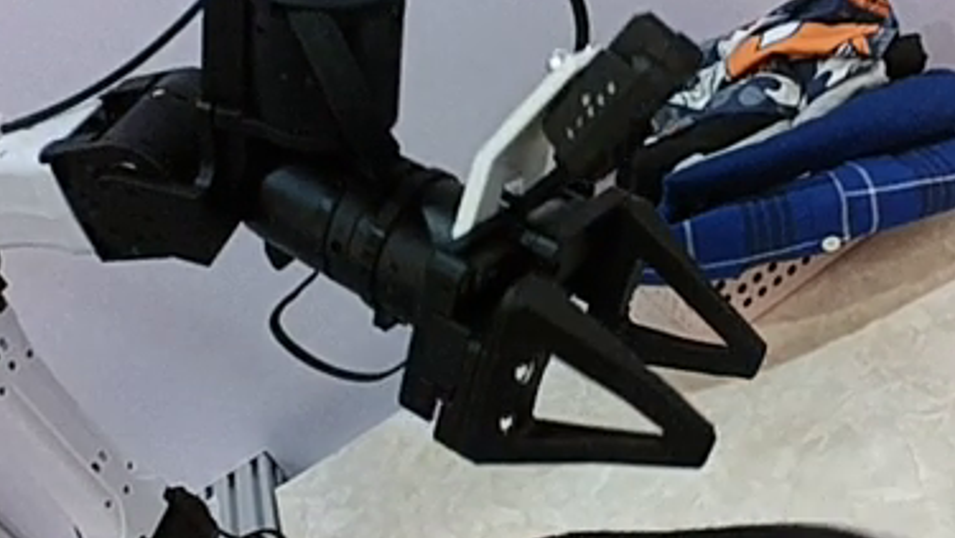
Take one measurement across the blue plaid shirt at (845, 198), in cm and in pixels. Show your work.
True size: about 5.0 cm
Edges: (835, 167), (859, 237)
Apparent size = sqrt((859 - 835)^2 + (237 - 167)^2) = 74 px
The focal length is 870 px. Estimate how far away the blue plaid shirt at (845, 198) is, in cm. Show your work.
Depth = focal length * true size / apparent size = 870 * 5.0 / 74 = 58.8 cm
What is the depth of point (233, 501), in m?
0.773
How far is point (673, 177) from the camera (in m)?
0.584
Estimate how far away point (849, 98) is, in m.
0.610
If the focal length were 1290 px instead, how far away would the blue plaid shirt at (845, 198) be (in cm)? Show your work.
Depth = focal length * true size / apparent size = 1290 * 5.0 / 74 = 87.2 cm
